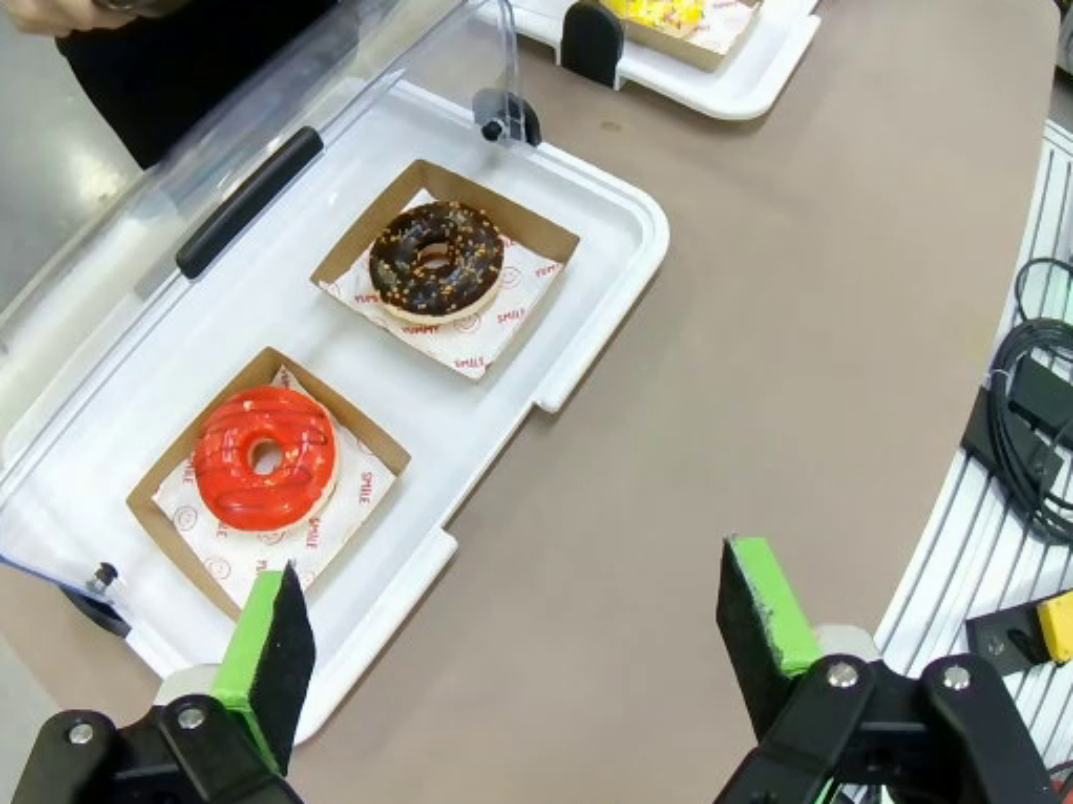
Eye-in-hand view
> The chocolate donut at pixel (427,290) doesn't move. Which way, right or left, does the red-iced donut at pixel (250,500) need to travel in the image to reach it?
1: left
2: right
2
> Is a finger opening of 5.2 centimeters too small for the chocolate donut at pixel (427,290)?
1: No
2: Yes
2
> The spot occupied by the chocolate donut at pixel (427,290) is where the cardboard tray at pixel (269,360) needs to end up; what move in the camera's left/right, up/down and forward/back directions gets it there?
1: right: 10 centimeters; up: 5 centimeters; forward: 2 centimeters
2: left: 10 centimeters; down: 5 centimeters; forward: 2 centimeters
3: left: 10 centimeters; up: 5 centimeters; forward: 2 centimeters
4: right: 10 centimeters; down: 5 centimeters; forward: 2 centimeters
1
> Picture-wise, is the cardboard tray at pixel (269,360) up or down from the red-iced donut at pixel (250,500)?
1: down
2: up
2
